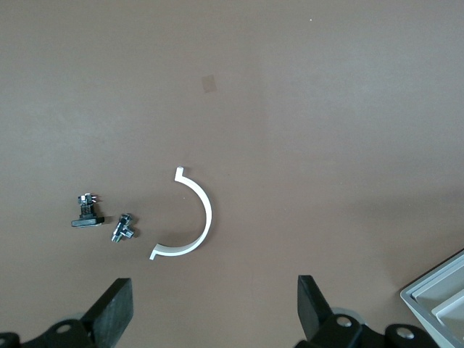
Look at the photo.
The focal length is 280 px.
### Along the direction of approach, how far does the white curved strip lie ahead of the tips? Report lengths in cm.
38.5

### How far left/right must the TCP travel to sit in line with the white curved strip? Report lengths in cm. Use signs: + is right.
-13.7

